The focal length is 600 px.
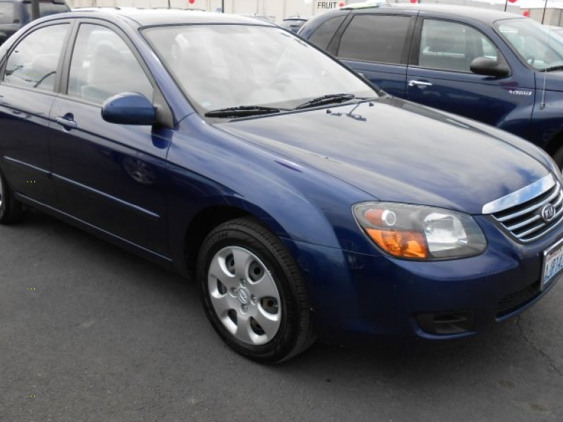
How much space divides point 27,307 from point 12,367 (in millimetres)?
632

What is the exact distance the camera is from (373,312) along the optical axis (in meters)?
2.47

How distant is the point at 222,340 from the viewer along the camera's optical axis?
9.99 feet

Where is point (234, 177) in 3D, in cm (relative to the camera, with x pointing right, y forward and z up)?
(-21, 272, 15)

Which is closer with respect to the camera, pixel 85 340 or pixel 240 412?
pixel 240 412

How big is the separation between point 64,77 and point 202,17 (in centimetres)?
95

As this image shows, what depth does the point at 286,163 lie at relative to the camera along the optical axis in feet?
8.69

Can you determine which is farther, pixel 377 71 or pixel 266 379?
pixel 377 71

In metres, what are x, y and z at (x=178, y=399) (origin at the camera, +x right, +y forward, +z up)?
(-0.45, 2.61, -0.82)

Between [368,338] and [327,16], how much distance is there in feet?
15.3

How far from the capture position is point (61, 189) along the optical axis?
3760 mm

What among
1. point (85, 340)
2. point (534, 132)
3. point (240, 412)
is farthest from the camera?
point (534, 132)

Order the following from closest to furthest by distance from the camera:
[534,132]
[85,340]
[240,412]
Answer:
1. [240,412]
2. [85,340]
3. [534,132]

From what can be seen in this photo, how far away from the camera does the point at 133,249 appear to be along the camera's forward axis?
3418 mm

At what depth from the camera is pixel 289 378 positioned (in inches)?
110

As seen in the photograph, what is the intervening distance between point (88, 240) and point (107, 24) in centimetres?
161

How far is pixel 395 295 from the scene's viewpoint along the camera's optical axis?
2.41 metres

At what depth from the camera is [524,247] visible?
2.60 metres

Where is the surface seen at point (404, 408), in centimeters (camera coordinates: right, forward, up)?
(52, 261, -84)

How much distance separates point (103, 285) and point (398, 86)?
347cm

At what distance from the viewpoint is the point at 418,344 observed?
251 cm

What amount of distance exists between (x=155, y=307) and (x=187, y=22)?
1700 millimetres

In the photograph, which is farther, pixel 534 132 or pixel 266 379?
pixel 534 132
